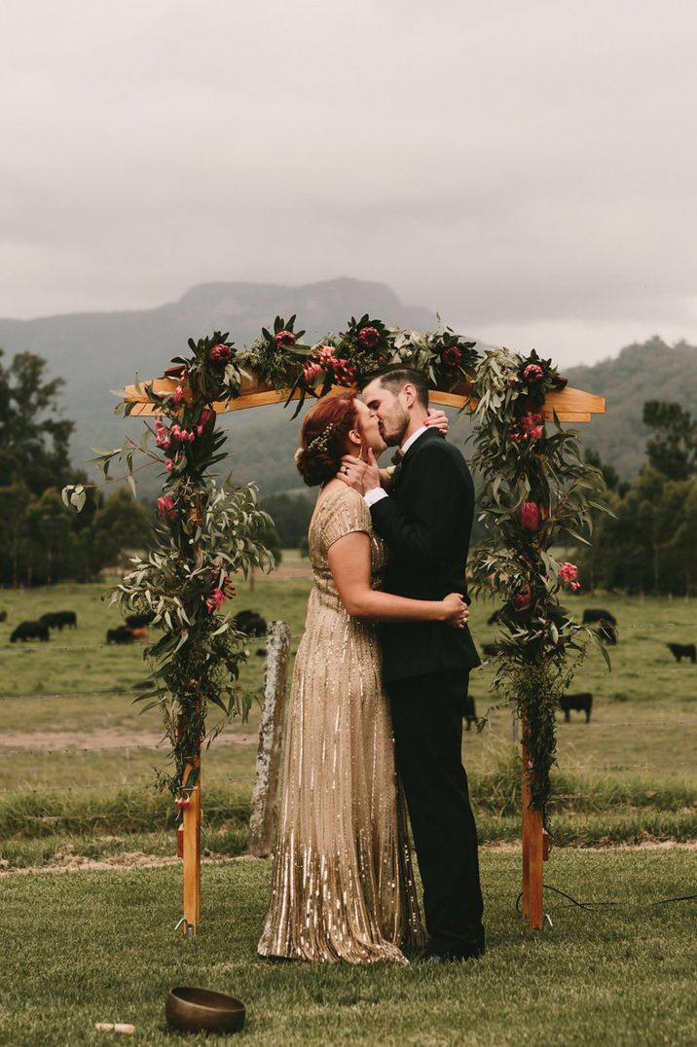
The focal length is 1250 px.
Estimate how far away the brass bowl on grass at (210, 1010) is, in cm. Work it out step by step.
Edges: (164, 1009), (246, 1012)
True span ~ 30.1 cm
Span in pixels = sqrt((246 - 164)**2 + (1012 - 1009)**2) = 82 px
Distance = focal length * true span / span in pixels = 1250 * 30.1 / 82 = 458.8 cm
